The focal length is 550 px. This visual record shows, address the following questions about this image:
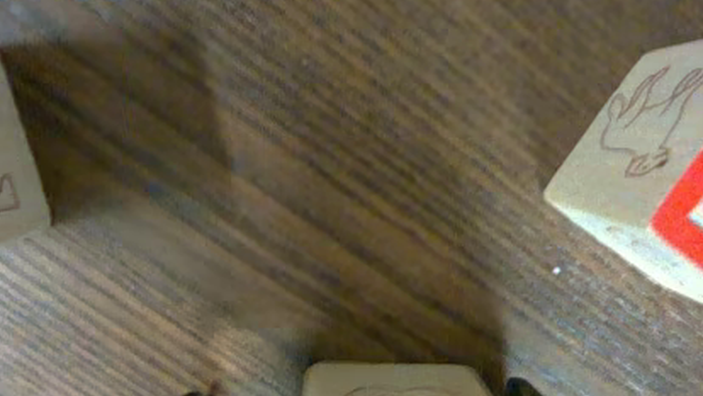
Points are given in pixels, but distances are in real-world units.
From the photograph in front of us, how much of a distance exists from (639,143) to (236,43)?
6.2cm

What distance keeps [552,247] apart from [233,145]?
58 millimetres

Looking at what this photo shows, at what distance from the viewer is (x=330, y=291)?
9.6cm

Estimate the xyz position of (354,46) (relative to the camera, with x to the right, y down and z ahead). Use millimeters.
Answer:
(0, -25, 91)

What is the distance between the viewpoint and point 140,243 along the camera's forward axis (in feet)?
0.304

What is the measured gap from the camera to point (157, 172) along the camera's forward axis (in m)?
0.092

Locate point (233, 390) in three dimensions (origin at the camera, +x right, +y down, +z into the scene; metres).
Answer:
(-0.021, 0.034, 0.097)

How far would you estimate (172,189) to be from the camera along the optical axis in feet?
0.302

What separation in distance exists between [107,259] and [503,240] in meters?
0.068

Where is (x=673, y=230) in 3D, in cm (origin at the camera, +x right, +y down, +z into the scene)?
(3.8, 0.4, 6.6)

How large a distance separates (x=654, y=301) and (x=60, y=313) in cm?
10.6

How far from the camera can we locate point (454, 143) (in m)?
0.094

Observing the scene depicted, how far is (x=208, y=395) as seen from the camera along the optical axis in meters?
0.096

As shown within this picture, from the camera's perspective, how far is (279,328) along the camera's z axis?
96mm

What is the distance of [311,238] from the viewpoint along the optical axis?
95 millimetres

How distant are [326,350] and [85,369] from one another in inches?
1.68

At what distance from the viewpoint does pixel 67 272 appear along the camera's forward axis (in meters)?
0.092
